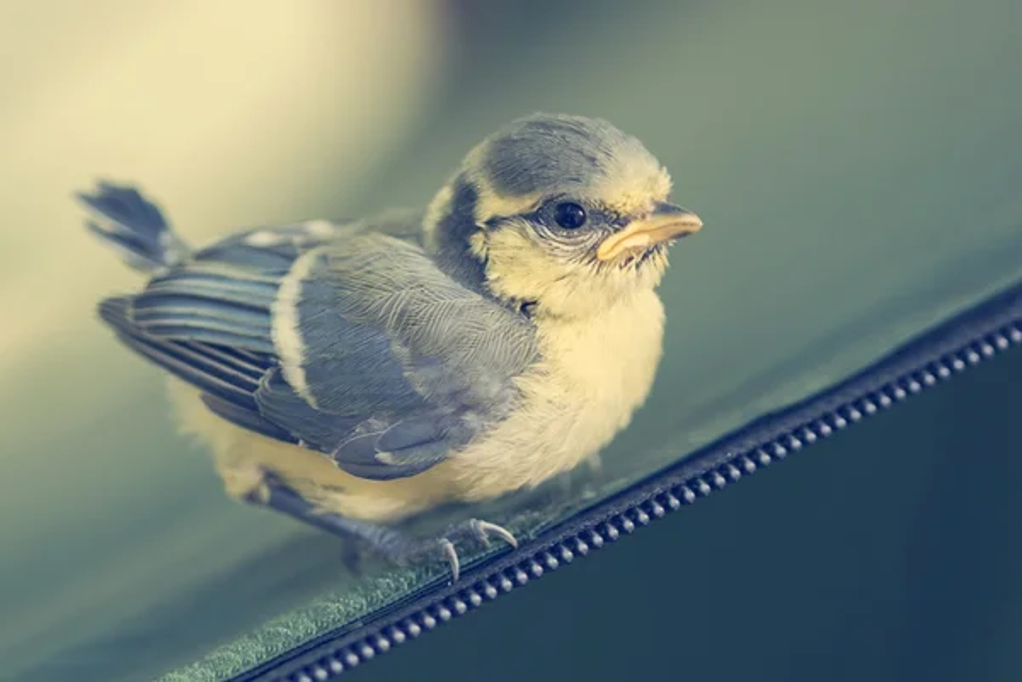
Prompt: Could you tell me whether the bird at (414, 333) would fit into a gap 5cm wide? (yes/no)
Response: yes

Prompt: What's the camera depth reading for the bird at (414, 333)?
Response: about 18.1cm

